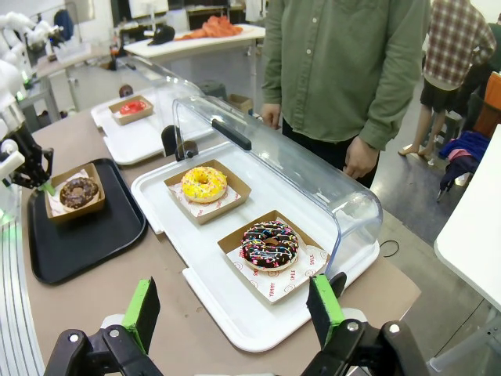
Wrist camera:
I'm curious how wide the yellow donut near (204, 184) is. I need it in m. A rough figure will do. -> 0.09
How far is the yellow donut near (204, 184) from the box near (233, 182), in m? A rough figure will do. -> 0.06
